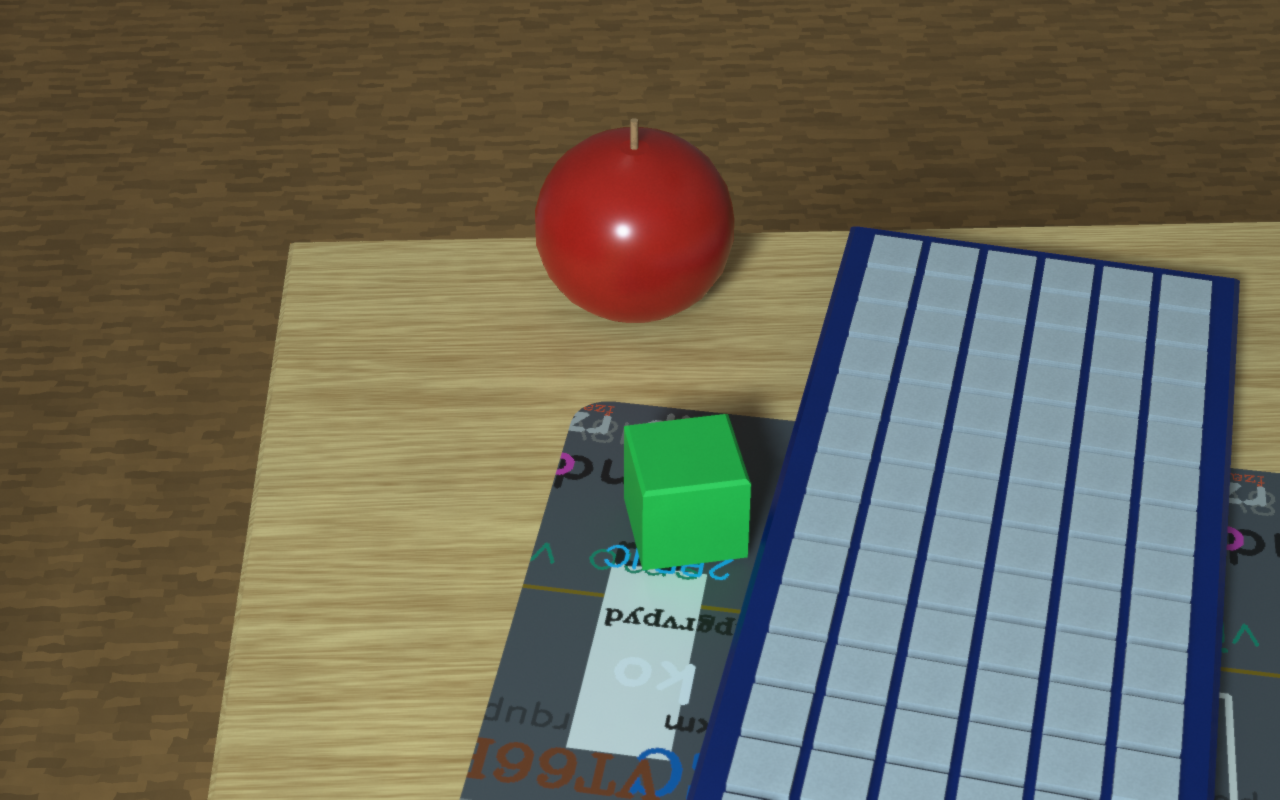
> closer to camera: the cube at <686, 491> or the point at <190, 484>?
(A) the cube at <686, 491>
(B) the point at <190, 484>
A
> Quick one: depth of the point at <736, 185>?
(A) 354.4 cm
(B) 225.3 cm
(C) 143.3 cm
B
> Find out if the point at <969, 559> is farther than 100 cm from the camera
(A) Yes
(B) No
B
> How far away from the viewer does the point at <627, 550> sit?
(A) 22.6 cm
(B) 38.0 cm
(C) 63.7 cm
C
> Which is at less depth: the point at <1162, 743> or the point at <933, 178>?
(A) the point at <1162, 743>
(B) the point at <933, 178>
A
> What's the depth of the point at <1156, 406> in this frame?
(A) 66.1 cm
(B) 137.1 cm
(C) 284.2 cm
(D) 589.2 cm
A
